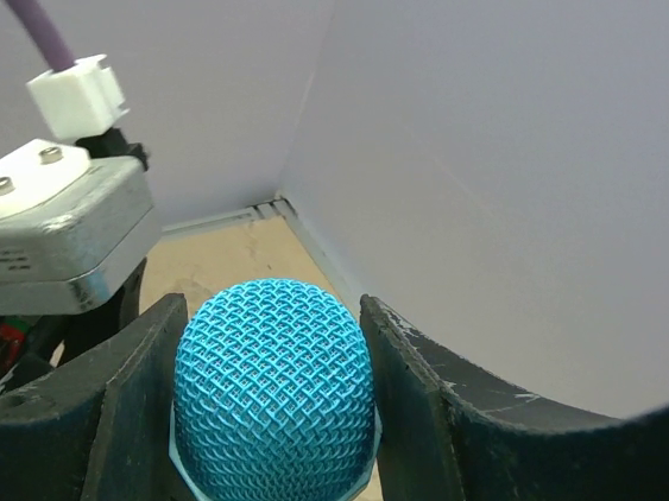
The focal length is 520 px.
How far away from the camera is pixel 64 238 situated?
10.8cm

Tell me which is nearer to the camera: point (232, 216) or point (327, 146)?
point (327, 146)

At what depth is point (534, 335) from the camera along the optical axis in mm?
534

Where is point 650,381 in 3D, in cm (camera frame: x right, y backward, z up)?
(25.9, -45.3, -10.8)

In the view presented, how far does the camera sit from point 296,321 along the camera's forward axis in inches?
4.37

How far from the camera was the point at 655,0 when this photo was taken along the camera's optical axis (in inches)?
15.24

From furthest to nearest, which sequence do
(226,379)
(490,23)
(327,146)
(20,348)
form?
(327,146) > (490,23) > (20,348) > (226,379)

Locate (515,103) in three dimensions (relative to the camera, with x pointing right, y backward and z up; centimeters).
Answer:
(16.4, -49.1, 13.5)

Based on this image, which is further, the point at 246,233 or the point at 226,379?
the point at 246,233

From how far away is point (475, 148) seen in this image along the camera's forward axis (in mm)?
538

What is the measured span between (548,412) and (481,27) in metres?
0.498

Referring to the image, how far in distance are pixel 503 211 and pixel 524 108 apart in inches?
3.97

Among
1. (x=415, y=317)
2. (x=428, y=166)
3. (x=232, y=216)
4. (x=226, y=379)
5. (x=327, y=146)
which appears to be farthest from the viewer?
(x=232, y=216)

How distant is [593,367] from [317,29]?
50.1cm

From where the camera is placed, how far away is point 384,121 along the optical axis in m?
0.632

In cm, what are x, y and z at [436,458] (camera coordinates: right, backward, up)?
(1.5, -7.7, -3.0)

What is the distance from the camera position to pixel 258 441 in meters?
0.099

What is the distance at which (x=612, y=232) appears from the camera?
449 millimetres

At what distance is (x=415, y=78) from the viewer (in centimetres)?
57.8

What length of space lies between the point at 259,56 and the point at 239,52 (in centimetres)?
3.1

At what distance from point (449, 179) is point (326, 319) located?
484mm

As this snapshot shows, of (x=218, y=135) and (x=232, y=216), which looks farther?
(x=232, y=216)
